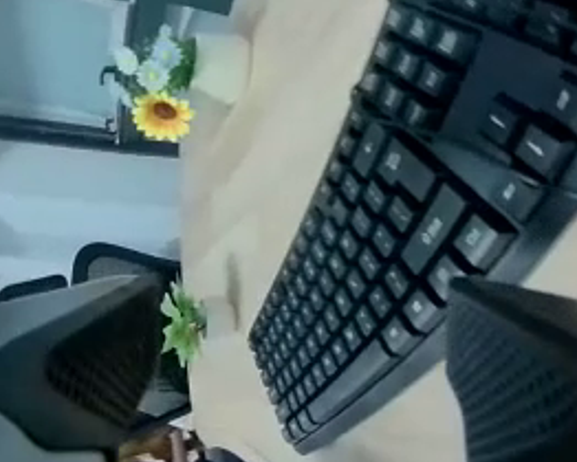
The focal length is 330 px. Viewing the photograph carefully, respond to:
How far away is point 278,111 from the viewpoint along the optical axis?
342 mm

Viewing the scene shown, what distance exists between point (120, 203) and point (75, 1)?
86.3cm

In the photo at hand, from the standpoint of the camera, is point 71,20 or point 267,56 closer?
point 267,56

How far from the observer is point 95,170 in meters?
1.36

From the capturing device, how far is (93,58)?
969 mm

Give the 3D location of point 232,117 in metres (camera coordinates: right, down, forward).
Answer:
(-0.088, -0.170, 0.486)

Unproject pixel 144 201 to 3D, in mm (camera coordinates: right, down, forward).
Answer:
(-644, -108, 1443)

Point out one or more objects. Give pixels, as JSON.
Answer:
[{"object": "keyboard", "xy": [481, 137]}]

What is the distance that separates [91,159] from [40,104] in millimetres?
327

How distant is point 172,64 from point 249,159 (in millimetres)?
155

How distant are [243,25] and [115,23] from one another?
2.283 ft

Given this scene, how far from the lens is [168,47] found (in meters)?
0.33

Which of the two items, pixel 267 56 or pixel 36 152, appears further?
pixel 36 152

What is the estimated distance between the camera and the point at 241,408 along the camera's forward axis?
0.49 metres

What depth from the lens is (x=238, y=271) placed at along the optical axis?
47.6 centimetres

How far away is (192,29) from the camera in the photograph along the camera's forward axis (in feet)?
2.92

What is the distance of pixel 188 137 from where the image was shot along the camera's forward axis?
2.696ft
